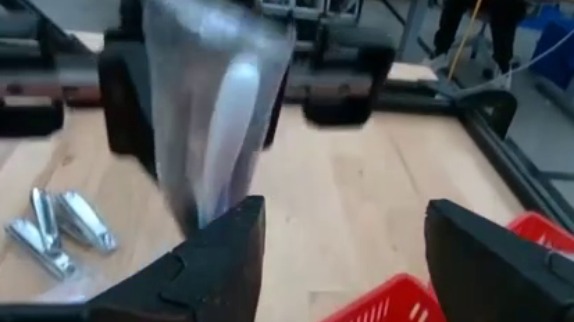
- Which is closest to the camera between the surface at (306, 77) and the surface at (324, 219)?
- The surface at (306, 77)
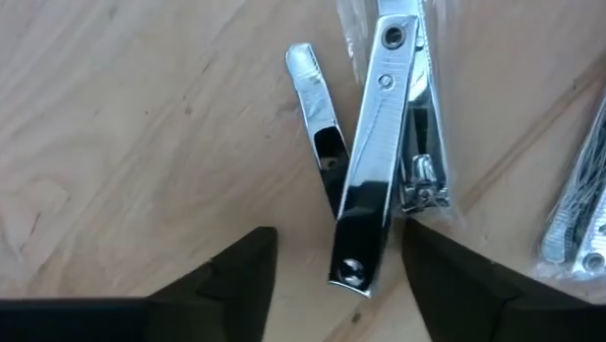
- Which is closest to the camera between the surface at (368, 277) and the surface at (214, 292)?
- The surface at (214, 292)
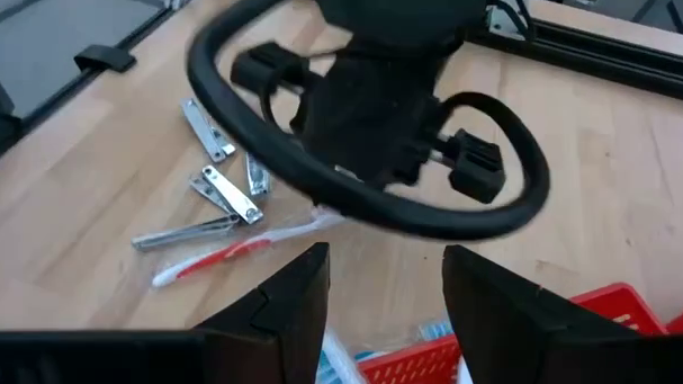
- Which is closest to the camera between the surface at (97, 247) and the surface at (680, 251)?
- The surface at (97, 247)
